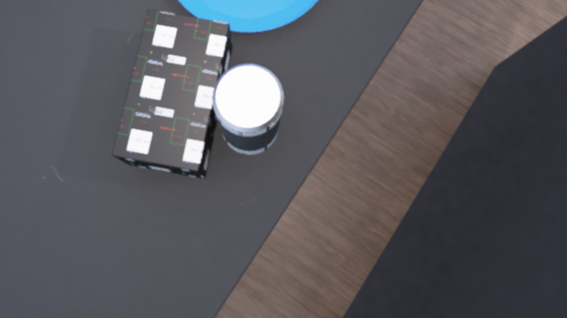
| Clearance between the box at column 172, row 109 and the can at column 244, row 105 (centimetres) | 0.6 |
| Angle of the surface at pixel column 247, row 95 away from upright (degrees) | 90 |
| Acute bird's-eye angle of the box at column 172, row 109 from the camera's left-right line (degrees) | 80 |
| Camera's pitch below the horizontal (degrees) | 80 |
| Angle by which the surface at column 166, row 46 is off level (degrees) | 0 |
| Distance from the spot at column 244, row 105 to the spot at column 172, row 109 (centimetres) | 9.6 |
